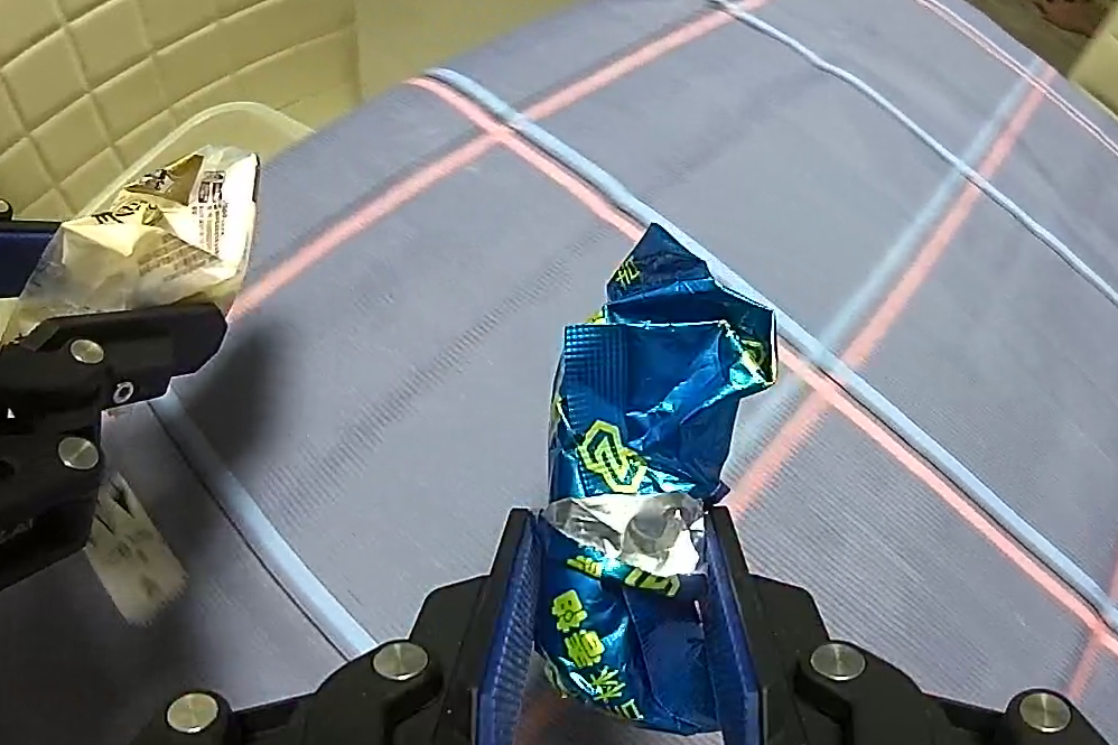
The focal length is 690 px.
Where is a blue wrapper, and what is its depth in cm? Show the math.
Location: (653, 381)
Edge pixels: (550, 460), (723, 488)
Size in pixels = √((723 − 550)² + (488 − 460)²) = 175 px
Real size ≈ 2.8 cm
Distance = focal length × real size ÷ size in pixels = 690 × 2.8 ÷ 175 = 11.0 cm
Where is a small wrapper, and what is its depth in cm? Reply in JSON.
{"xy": [174, 239], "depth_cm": 13.1}
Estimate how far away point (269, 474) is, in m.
0.188
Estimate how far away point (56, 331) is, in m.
0.098
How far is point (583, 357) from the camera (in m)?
0.111
